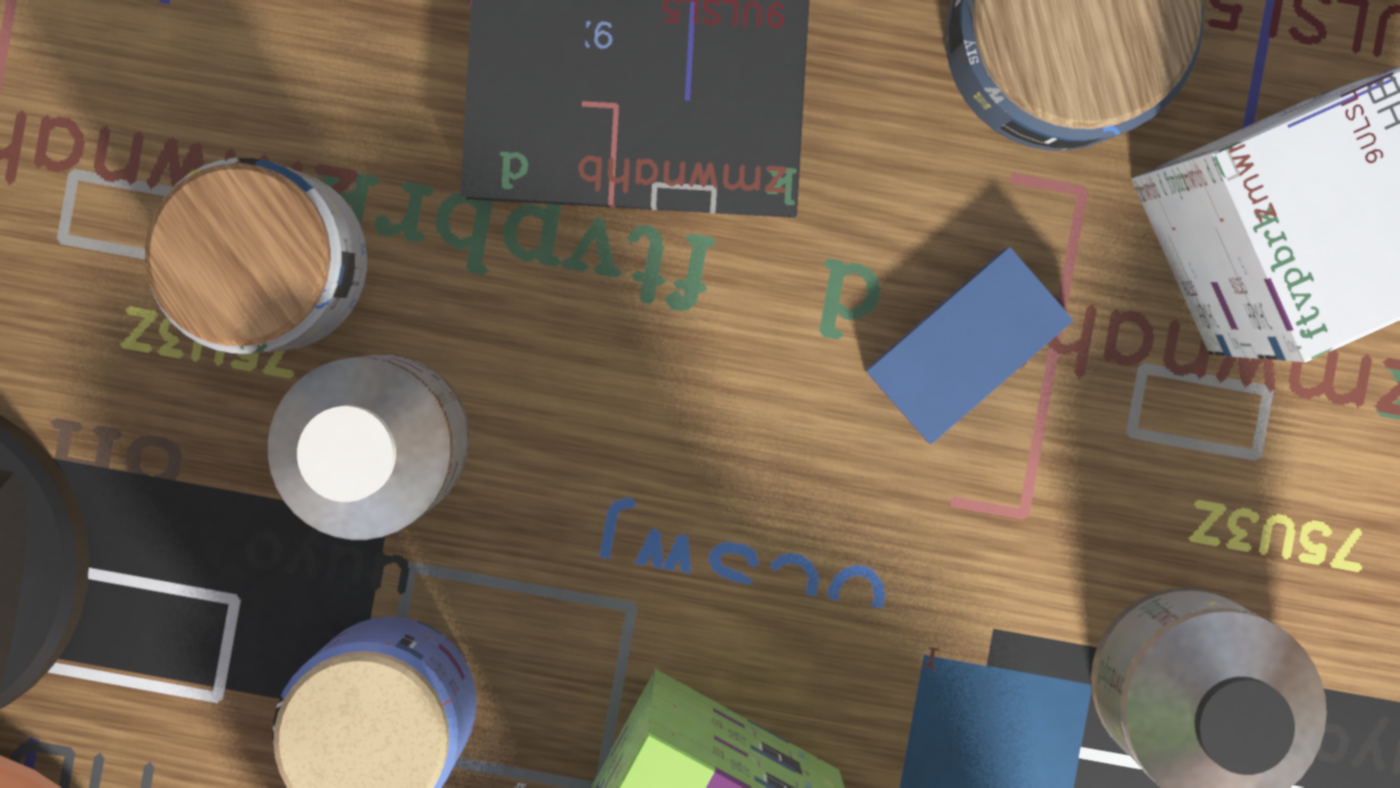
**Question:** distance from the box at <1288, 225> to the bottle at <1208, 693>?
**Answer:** 0.16 m

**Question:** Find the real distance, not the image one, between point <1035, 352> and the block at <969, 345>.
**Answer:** 0.02 m

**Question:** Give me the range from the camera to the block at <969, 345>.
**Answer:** 1.27 m

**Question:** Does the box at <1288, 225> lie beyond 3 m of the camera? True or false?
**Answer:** False

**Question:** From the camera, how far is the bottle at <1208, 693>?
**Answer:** 1.15 m

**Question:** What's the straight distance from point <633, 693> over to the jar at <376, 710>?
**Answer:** 0.15 m

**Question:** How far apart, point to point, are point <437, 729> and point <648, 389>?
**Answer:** 0.18 m

